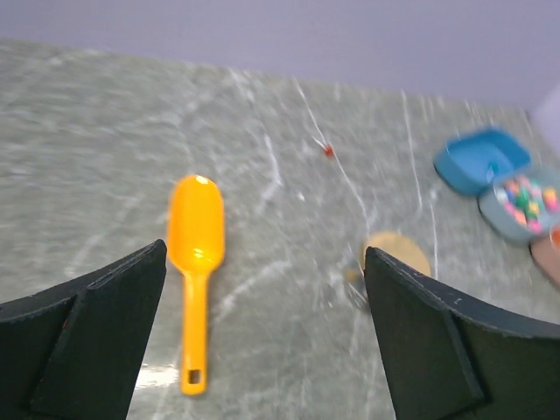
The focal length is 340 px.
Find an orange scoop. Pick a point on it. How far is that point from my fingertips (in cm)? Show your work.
Where the fingertips would meet: at (265, 253), depth ≈ 14.9 cm
Orange scoop: at (196, 254), depth ≈ 36.1 cm
Forward = object depth - fingertip depth = 36.1 - 14.9 = 21.2 cm
Right of the fingertips ≈ -8.1 cm
Down from the fingertips ≈ 2.6 cm
Distance = √(forward² + right² + down²) = √(21.2² + (-8.1)² + 2.6²) = 22.8 cm
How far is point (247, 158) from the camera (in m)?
0.511
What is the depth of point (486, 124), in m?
0.729
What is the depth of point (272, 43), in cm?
60.3
